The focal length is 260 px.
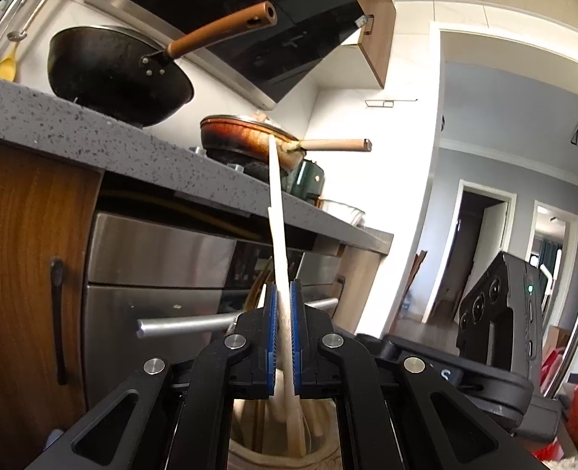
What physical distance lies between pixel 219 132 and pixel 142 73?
31.0cm

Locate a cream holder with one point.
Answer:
[285, 462]

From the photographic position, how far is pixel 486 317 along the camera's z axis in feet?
0.414

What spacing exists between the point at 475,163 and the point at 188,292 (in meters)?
4.049

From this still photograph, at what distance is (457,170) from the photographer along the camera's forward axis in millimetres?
3138

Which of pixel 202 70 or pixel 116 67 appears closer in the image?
pixel 116 67

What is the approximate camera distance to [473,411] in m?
0.043

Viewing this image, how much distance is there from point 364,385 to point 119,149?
0.763ft

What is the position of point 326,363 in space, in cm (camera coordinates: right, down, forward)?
(1.2, 4.0, 7.4)

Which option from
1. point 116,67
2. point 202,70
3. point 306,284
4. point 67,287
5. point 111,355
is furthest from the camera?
point 202,70

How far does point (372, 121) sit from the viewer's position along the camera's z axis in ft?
3.719

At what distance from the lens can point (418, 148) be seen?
39.32 inches

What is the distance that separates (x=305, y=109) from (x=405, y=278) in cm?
99.1

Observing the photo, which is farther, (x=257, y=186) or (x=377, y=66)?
(x=377, y=66)

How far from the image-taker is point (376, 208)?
1.088 m

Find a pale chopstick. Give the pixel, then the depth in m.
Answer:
(279, 243), 0.143 m

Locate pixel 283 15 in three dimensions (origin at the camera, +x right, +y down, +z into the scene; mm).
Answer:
(-18, -762, 679)

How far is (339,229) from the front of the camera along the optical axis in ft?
1.868

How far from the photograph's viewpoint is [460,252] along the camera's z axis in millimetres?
3827
